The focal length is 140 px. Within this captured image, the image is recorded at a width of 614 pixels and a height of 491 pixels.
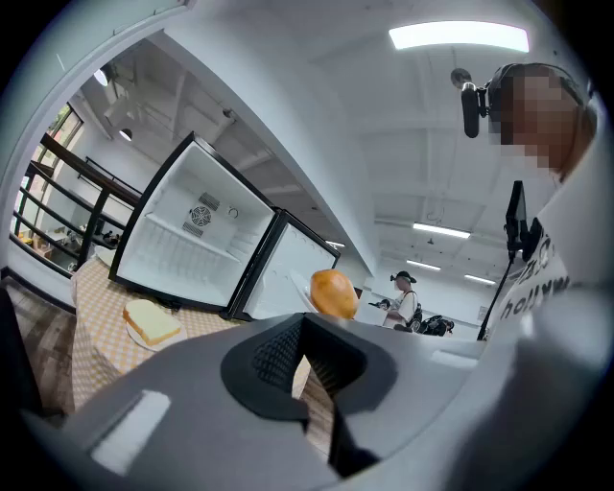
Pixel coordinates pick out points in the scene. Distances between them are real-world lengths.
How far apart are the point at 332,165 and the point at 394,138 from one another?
1283 millimetres

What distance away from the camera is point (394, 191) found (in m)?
3.001

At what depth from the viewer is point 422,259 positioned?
15.495 ft

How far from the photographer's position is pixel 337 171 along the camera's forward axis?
2.153 m

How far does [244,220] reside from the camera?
0.641m

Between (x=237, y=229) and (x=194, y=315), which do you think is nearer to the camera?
(x=194, y=315)

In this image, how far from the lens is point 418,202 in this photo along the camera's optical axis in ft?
9.550

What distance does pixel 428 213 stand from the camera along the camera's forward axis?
299.6 centimetres

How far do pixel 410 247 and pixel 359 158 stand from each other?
150.84 inches

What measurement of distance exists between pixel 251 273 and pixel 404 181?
347.3cm

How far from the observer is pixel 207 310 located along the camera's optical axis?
1.480 ft

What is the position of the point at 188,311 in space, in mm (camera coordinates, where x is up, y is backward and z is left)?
(-220, -378, 391)

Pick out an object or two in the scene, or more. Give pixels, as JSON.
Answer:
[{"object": "person", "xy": [403, 299]}]

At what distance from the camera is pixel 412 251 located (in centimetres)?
472.8

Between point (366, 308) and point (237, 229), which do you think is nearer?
point (237, 229)

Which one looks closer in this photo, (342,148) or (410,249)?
(342,148)

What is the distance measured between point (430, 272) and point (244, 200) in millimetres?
6573

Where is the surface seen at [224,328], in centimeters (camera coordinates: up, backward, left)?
(-27.7, -40.4, 27.3)
